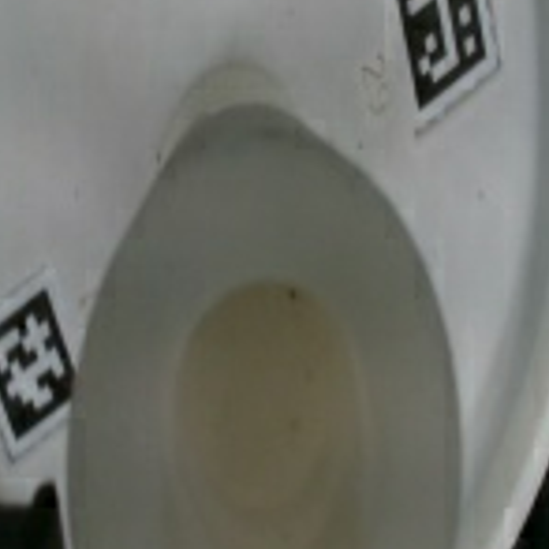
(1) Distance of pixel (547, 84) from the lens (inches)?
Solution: Its depth is about 6.2 inches.
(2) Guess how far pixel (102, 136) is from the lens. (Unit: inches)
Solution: It's roughly 6.0 inches from the lens.
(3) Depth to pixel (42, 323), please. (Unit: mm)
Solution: 161 millimetres or so.
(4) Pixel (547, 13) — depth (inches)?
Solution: I'd say 6.0 inches.
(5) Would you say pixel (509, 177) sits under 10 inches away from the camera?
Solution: Yep.
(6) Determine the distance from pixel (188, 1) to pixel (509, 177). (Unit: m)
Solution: That's roughly 0.092 metres.
